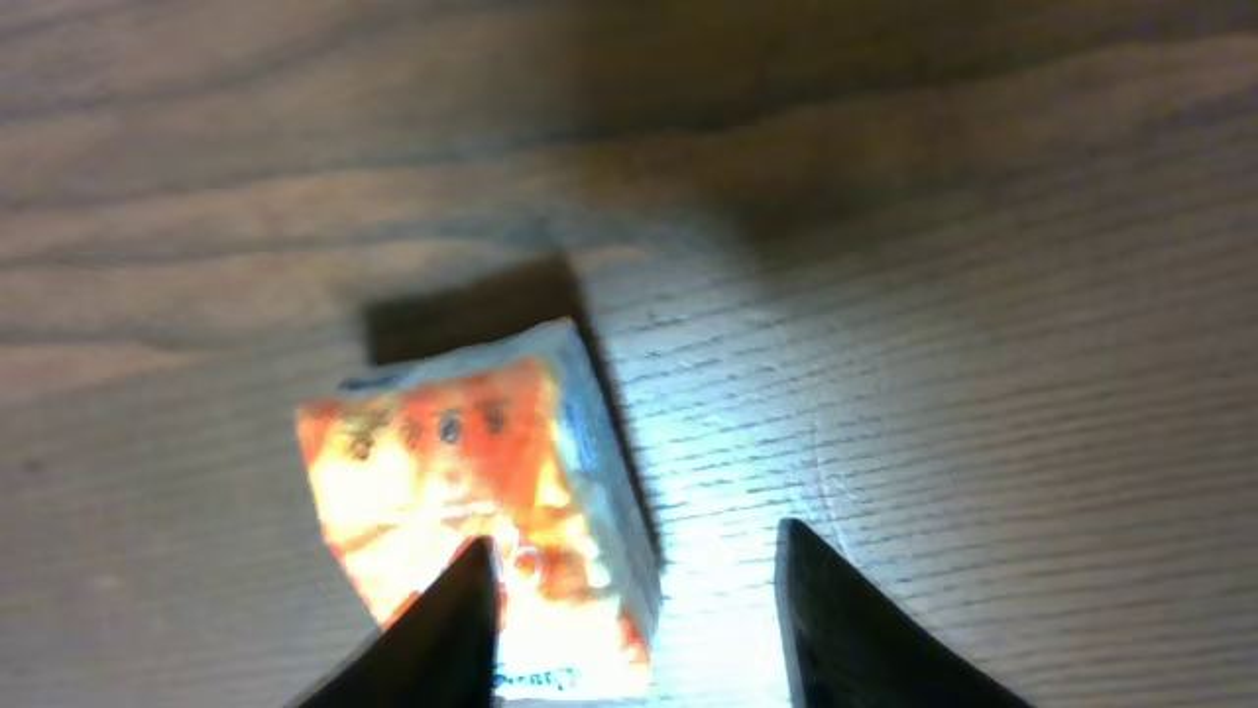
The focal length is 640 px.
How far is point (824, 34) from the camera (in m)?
0.113
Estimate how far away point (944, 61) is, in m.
0.113
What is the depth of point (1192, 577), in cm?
14.0
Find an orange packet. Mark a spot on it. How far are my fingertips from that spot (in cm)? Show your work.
Where the fingertips would meet: pixel (622, 585), depth ~ 9.5 cm
Orange packet: pixel (472, 472), depth ~ 11.2 cm
Forward = object depth - fingertip depth = 11.2 - 9.5 = 1.7 cm
Right of the fingertips ~ -2.6 cm
Down from the fingertips ~ -1.4 cm
Distance = sqrt(forward**2 + right**2 + down**2) = sqrt(1.7**2 + (-2.6)**2 + (-1.4)**2) = 3.4 cm
